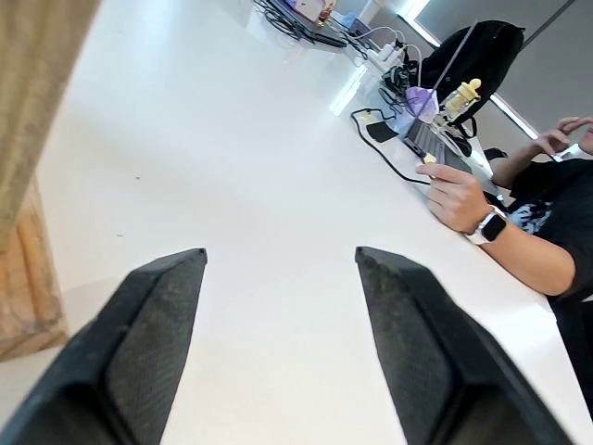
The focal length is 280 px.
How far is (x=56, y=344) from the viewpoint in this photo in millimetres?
116

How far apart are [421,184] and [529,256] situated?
214 mm

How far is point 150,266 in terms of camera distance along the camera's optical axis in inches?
3.05

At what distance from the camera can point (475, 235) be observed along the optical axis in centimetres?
47.3

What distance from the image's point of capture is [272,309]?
0.187 meters

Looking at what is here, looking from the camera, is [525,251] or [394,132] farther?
[394,132]

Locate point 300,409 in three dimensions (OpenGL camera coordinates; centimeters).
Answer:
(0.6, -9.6, -15.8)

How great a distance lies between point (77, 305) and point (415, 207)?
0.450 metres

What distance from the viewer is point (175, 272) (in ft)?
0.256

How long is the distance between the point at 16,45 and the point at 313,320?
7.49 inches

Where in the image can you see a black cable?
(385, 159)

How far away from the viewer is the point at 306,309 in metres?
0.204

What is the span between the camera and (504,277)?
48.9 centimetres

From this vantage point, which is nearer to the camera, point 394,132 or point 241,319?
point 241,319

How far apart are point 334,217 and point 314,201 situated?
0.027 meters

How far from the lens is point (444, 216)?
46.4 centimetres

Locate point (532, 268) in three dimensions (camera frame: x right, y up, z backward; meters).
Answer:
(0.416, -0.051, -0.483)

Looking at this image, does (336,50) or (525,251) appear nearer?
(525,251)
